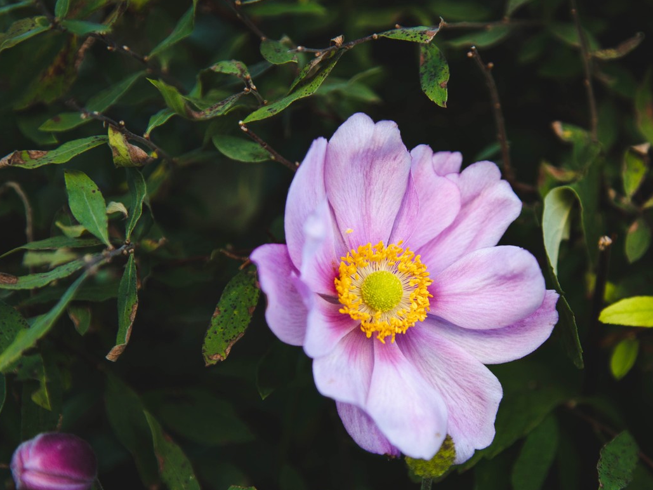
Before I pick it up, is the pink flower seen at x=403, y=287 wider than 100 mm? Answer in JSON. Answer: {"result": false}
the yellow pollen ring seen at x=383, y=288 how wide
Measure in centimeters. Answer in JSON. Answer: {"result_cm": 1.9}
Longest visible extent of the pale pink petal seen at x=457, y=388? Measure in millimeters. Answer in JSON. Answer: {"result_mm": 27}
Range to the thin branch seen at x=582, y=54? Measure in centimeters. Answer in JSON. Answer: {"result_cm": 22.0}
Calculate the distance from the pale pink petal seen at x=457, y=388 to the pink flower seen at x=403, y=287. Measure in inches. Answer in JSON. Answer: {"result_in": 1.0}
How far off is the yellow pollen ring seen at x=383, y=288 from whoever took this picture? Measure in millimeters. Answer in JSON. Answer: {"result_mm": 195}
